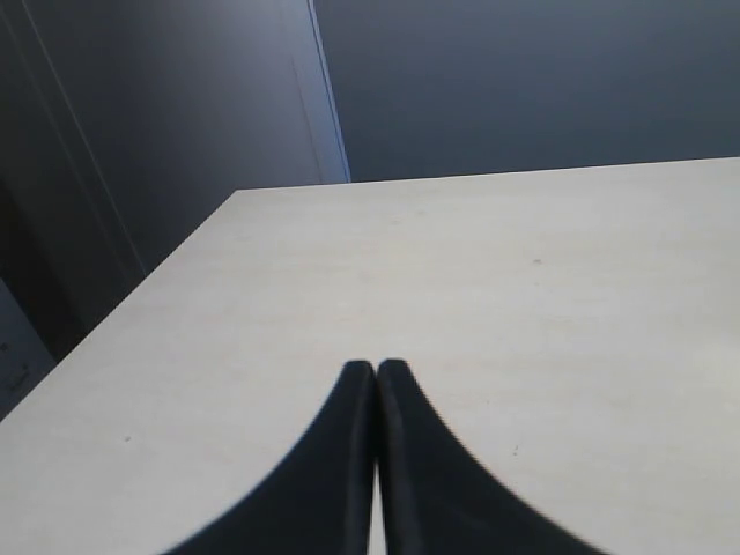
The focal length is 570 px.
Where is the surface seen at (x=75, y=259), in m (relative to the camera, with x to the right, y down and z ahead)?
(-0.710, 0.019, 1.395)

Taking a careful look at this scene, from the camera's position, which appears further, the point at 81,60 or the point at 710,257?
the point at 81,60

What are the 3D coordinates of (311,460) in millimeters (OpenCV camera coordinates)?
(-8, 29, 79)

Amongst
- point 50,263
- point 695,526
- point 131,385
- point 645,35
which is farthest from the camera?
point 50,263

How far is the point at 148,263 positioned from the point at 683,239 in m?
1.266

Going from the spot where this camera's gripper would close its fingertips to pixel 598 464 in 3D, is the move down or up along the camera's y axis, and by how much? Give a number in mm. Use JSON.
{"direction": "down", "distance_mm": 88}

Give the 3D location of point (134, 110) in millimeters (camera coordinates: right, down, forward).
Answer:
(-498, -302, 1225)

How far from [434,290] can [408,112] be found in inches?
22.39

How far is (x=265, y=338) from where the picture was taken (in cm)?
48.8

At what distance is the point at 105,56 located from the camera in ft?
3.854

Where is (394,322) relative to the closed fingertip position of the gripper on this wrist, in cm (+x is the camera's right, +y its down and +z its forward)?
(2.1, 2.7, 35.9)

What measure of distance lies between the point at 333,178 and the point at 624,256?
0.738 metres

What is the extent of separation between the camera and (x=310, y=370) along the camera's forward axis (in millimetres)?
440

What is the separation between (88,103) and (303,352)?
105.9 cm

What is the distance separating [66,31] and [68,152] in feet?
0.890

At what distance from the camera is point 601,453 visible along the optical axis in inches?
13.04

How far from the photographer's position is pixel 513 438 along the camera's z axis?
351 mm

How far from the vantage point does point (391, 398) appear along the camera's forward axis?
3.84 inches

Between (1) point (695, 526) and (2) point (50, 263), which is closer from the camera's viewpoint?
(1) point (695, 526)

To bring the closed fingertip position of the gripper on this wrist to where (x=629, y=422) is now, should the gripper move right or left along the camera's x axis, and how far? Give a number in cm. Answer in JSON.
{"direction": "right", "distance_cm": 15.7}

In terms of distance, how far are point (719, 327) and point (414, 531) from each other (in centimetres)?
42.8

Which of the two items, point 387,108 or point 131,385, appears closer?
point 131,385

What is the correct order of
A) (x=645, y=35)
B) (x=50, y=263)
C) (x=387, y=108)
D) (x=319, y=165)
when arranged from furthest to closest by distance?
(x=50, y=263) > (x=319, y=165) > (x=387, y=108) > (x=645, y=35)

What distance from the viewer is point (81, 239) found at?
4.550 feet

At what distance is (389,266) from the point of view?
0.561 metres

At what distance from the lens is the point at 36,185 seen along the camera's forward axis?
1.287 m

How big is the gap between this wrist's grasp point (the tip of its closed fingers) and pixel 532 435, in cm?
26.5
